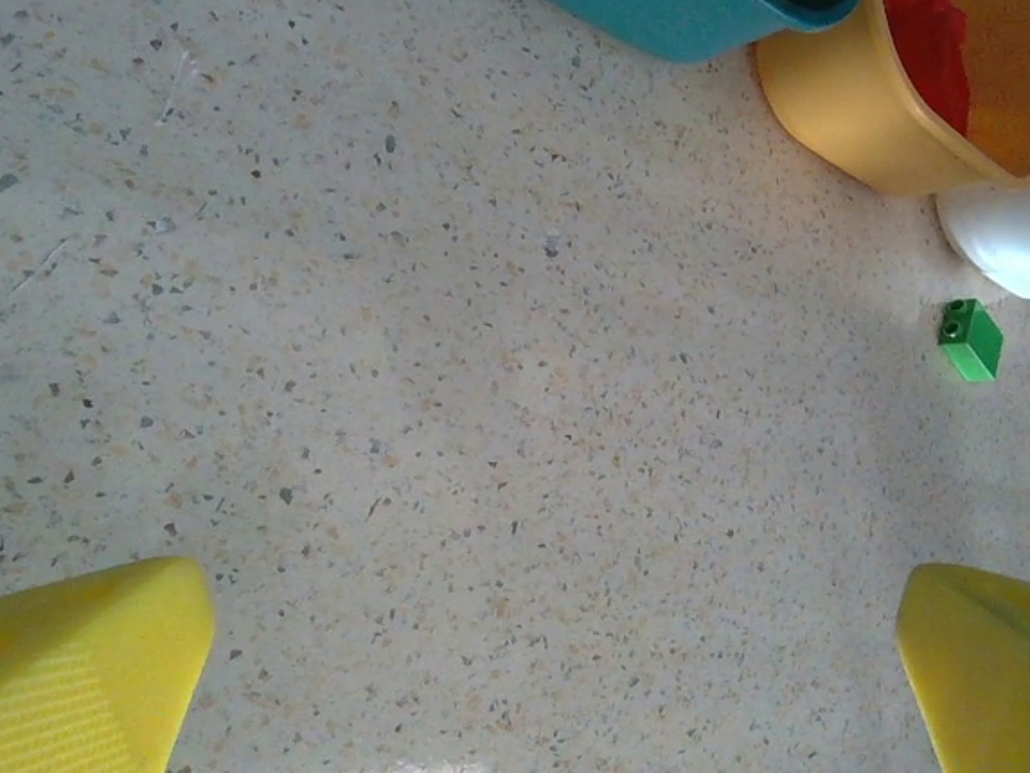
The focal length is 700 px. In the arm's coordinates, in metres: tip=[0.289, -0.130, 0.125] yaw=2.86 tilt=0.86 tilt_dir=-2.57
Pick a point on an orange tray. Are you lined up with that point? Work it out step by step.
Orange tray: pixel (831, 90)
Where the gripper would land if it went straight down: (291, 516)
Gap right in the image ≈ 0.193 m
Gap up in the image ≈ 0.160 m
Image right, in the arm's axes = (cos(yaw), sin(yaw)) = (cos(2.86), sin(2.86)) = (-0.961, 0.278)
Image up, in the arm's axes = (-sin(yaw), cos(yaw)) = (-0.278, -0.961)
Move = gap right × image right + gap up × image up = 0.193 × (-0.961, 0.278) + 0.160 × (-0.278, -0.961) = (-0.230, -0.100) m
Target = tip + move = (0.289, -0.130) + (-0.230, -0.100) = (0.059, -0.230) m
Length of the move = √((-0.230)² + (-0.100)²) = 0.251 m
Lined up (within 0.02 m)? 0.251 ≥ 0.02, so no
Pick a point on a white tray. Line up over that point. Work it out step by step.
White tray: pixel (1029, 252)
Where the gripper would land if it went straight down: (291, 516)
Gap right in the image ≈ 0.356 m
Gap up in the image ≈ 0.116 m
Image right, in the arm's axes = (cos(yaw), sin(yaw)) = (cos(2.86), sin(2.86)) = (-0.961, 0.278)
Image up, in the arm's axes = (-sin(yaw), cos(yaw)) = (-0.278, -0.961)
Move = gap right × image right + gap up × image up = 0.356 × (-0.961, 0.278) + 0.116 × (-0.278, -0.961) = (-0.374, -0.013) m
Target = tip + move = (0.289, -0.130) + (-0.374, -0.013) = (-0.085, -0.143) m
Length of the move = √((-0.374)² + (-0.013)²) = 0.374 m
Lined up before the move (within 0.02 m)? 0.374 ≥ 0.02, so no
